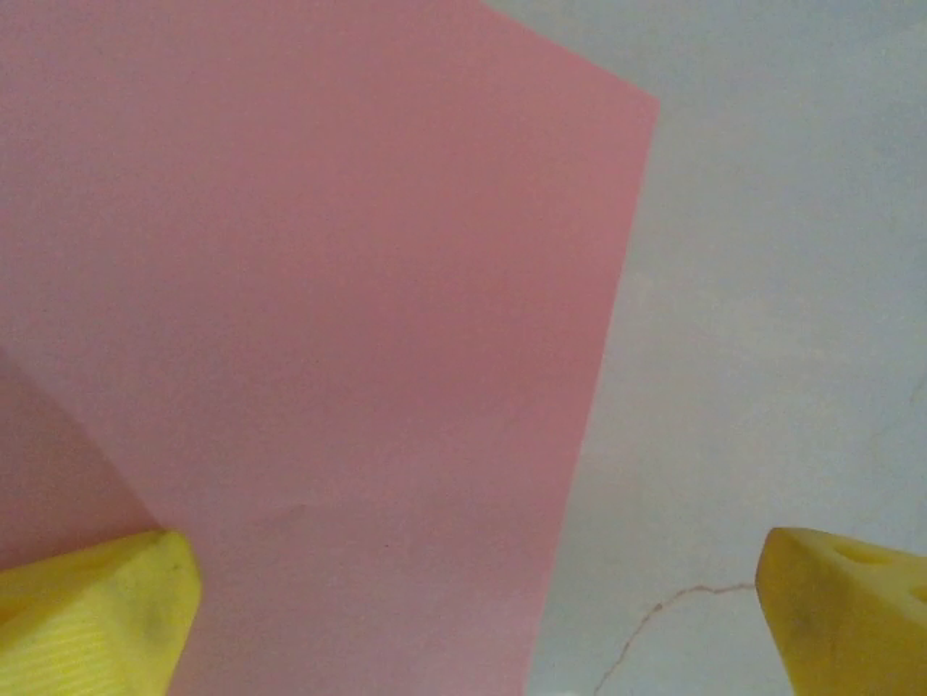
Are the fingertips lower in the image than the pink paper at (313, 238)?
yes

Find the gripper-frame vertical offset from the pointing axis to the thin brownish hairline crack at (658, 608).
0.045m down

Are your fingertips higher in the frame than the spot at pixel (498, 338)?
no

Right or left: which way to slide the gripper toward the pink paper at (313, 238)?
left

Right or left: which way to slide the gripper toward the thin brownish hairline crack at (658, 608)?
right

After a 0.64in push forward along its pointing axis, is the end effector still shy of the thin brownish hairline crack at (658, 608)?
yes

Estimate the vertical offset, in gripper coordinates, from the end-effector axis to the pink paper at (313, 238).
0.045m up

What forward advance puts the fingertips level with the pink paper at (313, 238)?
0.031m

